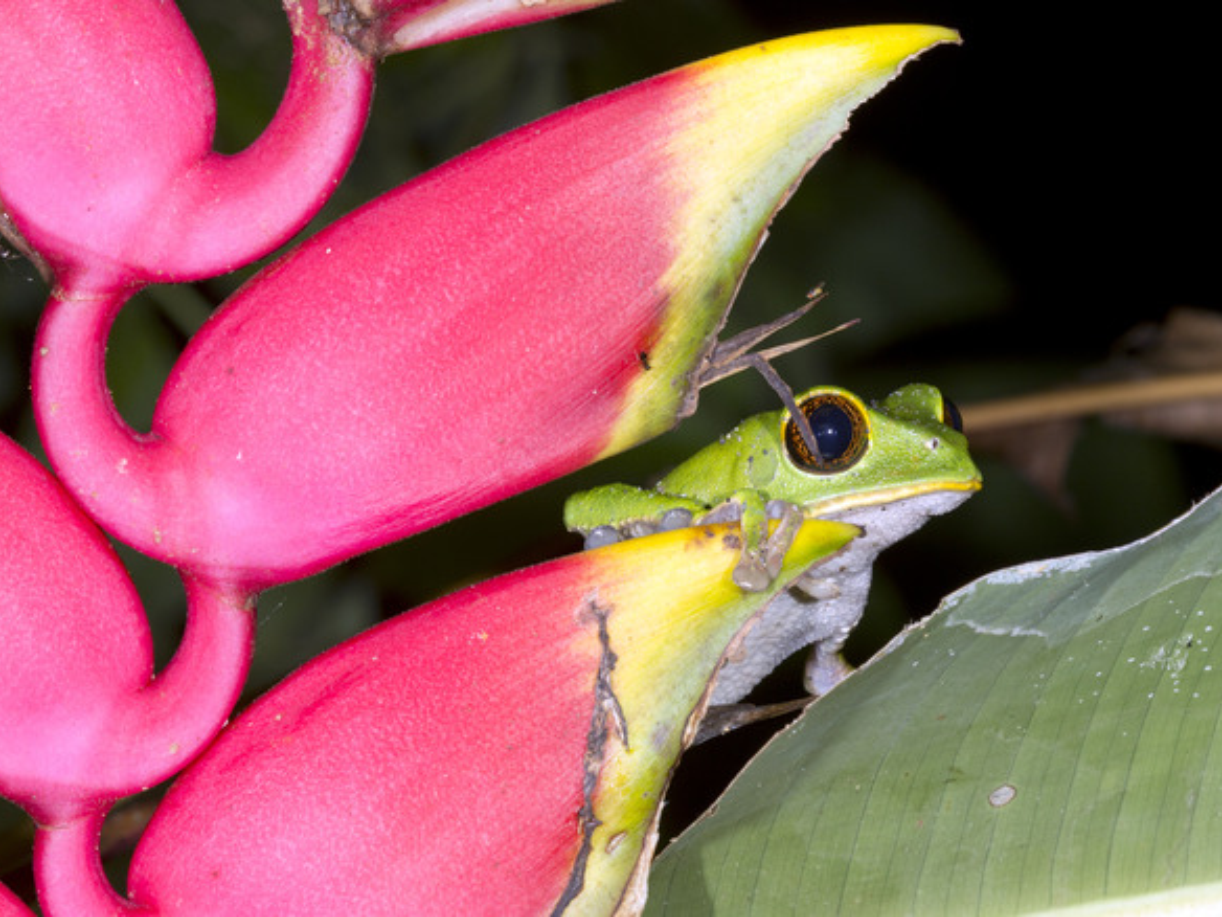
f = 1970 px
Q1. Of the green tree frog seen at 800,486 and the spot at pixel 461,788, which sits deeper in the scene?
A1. The green tree frog seen at 800,486

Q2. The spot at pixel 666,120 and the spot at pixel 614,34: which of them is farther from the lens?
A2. The spot at pixel 614,34

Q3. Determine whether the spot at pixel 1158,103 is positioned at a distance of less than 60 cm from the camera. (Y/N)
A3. Y

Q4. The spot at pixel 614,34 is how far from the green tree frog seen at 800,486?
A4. 6.9 cm

